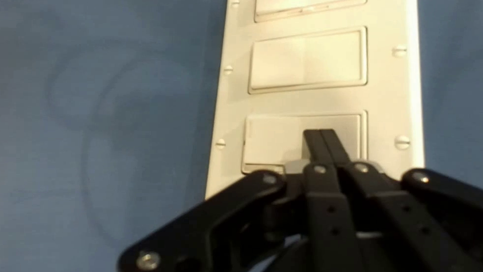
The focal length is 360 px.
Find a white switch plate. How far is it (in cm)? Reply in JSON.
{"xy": [387, 95], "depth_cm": 17.1}
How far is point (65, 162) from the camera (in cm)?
27.1
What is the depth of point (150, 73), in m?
0.255
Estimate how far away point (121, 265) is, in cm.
8.2
